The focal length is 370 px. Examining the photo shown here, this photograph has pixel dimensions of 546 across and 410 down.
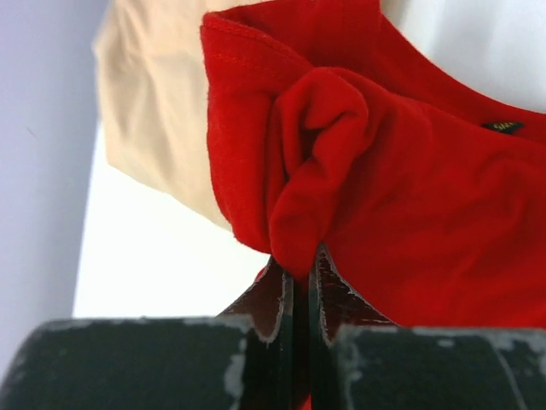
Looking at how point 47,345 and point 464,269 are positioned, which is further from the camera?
point 464,269

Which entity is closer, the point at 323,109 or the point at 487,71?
the point at 323,109

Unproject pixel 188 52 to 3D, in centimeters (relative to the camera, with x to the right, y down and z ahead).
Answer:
(-6.3, -11.5, 28.7)

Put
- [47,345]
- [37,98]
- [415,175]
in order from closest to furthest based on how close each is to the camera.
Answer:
[47,345], [415,175], [37,98]

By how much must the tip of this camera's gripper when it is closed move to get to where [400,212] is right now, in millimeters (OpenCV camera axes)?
(43, -16, 9)

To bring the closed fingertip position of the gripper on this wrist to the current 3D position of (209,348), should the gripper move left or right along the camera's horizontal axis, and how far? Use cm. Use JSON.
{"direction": "left", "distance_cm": 1.8}

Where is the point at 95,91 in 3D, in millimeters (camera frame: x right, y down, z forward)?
(-211, -136, 465)

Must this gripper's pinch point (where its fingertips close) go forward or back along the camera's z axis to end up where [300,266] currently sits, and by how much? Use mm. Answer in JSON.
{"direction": "back", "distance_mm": 38}

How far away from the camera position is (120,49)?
13.44 inches

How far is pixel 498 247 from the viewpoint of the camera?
0.158 meters

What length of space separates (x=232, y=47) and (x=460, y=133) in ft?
0.346

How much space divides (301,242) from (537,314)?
0.118 metres

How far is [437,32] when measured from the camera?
0.195m

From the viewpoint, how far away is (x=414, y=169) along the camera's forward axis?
152mm

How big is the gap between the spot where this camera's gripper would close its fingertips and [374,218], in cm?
3.5

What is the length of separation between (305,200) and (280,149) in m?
0.018

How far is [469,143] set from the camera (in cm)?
15.6

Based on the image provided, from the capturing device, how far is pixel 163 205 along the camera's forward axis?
35.2 cm

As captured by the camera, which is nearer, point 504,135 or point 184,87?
point 504,135

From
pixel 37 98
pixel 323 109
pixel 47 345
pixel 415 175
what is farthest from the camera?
pixel 37 98

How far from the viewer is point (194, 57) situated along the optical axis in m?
0.282

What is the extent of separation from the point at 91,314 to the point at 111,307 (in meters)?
0.047

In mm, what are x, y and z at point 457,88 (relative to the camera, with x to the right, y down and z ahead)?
(91, -57, 173)

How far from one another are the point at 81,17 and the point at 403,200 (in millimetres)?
433

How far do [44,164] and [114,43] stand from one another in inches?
7.38

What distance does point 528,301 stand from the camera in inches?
5.99

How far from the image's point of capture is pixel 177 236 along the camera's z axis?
341 millimetres
